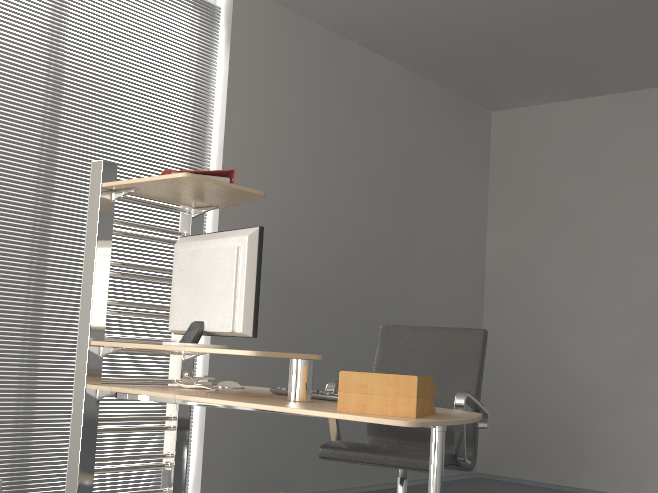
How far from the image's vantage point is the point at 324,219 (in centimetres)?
571

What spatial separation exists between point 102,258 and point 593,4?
3419 millimetres

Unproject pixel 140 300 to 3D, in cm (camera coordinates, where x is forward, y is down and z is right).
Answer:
(457, 28, -98)

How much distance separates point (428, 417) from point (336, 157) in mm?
3476

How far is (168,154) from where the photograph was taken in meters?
4.76

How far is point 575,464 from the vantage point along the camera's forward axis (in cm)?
671

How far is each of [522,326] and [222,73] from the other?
336 cm

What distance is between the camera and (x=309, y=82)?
5635 mm

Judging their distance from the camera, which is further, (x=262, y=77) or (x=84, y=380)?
(x=262, y=77)

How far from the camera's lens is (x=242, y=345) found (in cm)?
507

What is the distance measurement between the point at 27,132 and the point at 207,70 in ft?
4.19

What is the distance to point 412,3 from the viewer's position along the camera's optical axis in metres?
5.34

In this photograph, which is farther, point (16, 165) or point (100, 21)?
point (100, 21)

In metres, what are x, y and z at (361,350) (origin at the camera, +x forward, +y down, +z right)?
(5.99, 0.70, 0.22)

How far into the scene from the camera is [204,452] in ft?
15.8

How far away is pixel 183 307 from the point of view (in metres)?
3.20

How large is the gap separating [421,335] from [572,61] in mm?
3070

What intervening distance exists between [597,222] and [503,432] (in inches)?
70.2

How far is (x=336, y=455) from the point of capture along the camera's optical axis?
344cm

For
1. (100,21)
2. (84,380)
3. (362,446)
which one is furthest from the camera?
(100,21)

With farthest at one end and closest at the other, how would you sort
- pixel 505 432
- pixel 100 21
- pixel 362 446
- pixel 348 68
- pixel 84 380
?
pixel 505 432 → pixel 348 68 → pixel 100 21 → pixel 362 446 → pixel 84 380

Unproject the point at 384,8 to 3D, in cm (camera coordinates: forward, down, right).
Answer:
(543, -143, 33)

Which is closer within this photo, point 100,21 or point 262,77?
point 100,21
